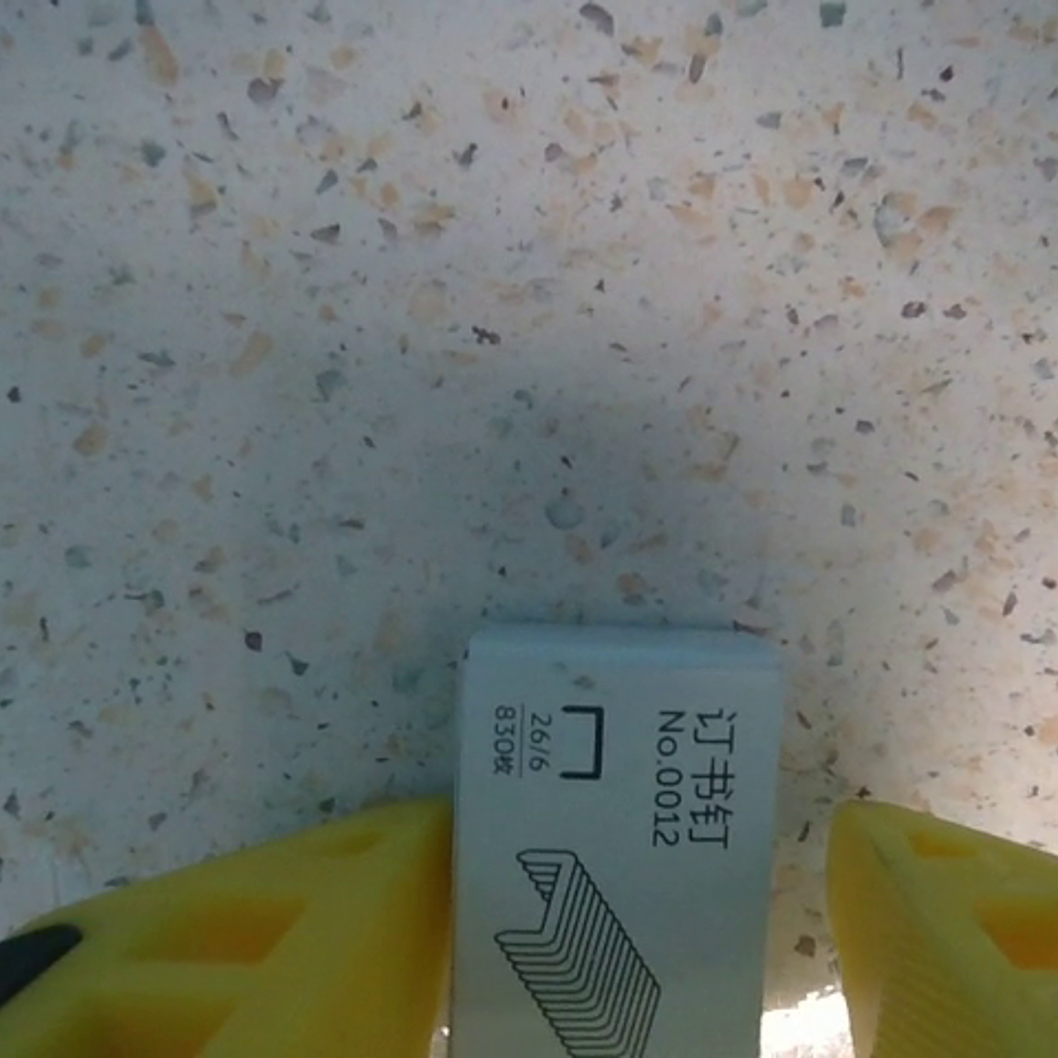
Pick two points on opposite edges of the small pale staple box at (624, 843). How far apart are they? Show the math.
Actual size ≈ 3.0 cm
Opposite edges: (456, 839), (771, 847)
Apparent size = √((771 - 456)² + (847 - 839)²) = 315 px
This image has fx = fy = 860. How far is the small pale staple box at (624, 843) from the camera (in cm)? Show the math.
Distance = focal length · actual size / apparent size = 860 · 3.0 / 315 = 8.2 cm
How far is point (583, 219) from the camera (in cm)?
9.2
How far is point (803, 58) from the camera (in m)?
0.09
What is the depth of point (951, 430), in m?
0.10
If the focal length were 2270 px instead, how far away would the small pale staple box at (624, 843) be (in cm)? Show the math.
Distance = focal length · actual size / apparent size = 2270 · 3.0 / 315 = 21.6 cm
